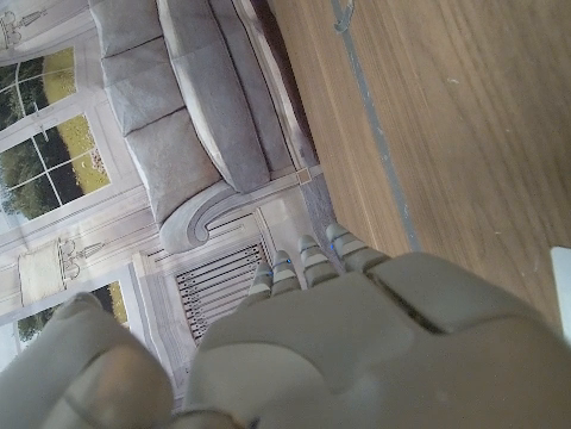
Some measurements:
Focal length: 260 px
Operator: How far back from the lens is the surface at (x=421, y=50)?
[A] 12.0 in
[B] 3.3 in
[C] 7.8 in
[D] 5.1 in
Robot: C
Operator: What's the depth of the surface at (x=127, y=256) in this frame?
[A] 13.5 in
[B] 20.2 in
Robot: B
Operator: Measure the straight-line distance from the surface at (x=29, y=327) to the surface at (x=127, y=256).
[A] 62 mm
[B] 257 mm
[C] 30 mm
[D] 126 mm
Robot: B
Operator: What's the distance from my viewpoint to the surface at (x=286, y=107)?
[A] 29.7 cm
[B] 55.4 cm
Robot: B
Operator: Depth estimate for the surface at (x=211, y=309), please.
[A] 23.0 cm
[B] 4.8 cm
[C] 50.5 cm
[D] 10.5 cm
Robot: C
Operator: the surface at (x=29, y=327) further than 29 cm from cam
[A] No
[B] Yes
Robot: B
